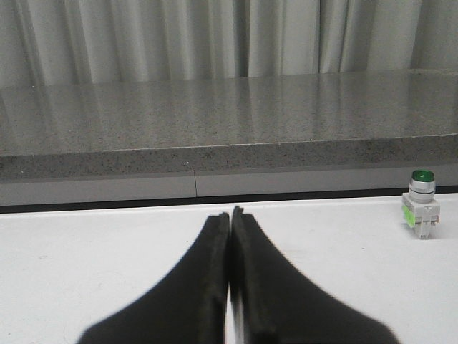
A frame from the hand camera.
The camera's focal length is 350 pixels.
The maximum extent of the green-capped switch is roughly 3 inches.
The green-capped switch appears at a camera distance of 16 inches.
